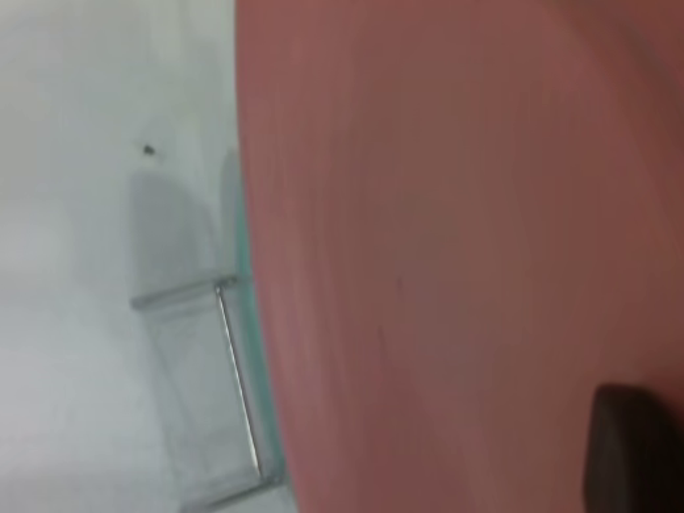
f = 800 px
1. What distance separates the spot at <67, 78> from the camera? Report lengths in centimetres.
approx. 34.5 centimetres
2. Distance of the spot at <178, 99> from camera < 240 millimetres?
no
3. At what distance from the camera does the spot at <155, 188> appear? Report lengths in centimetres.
approx. 34.8 centimetres
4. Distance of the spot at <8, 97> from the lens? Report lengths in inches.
approx. 13.1 inches
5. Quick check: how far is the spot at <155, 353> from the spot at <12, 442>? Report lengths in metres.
approx. 0.061 metres
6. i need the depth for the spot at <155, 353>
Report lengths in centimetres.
approx. 33.1 centimetres
